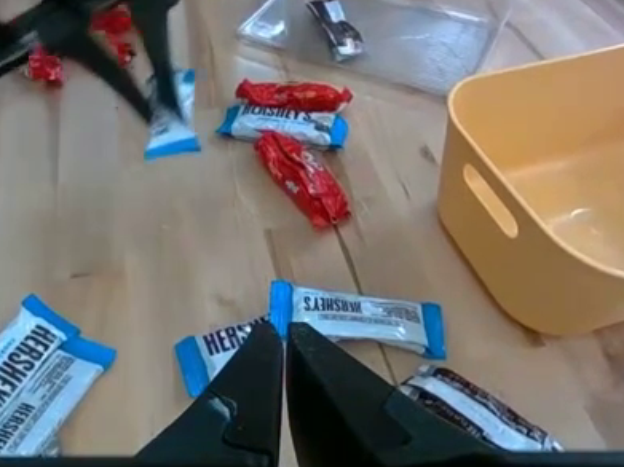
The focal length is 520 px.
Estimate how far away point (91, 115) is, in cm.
40.4
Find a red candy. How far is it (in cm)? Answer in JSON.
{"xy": [297, 169], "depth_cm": 33.9}
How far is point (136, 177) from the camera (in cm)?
36.0
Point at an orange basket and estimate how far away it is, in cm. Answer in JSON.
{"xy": [599, 193], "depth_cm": 33.3}
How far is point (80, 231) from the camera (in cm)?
33.3
